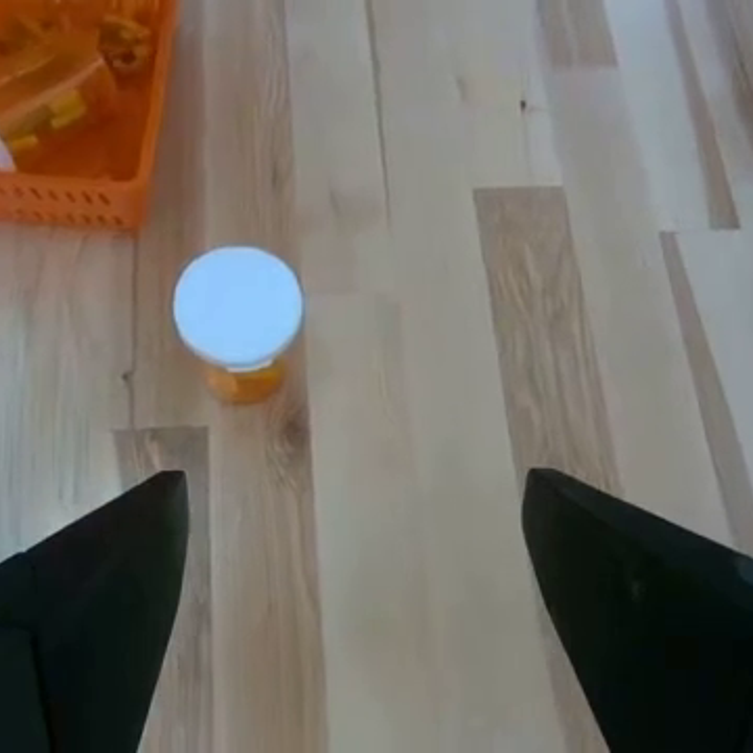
(1) If a wiper moved rightward across the whole photo, which would it pass later, the pill bottle seen at (38, 93) or the white cap seen at (239, 289)?
Solution: the white cap
(2) If the camera were pointing due north, would the white cap seen at (239, 289) be west or east of the pill bottle seen at (38, 93)?
Solution: east
(3) Picture a shutter sliding down over the image from the top. Which gets covered first: the pill bottle seen at (38, 93) or the white cap seen at (239, 289)?
Solution: the pill bottle
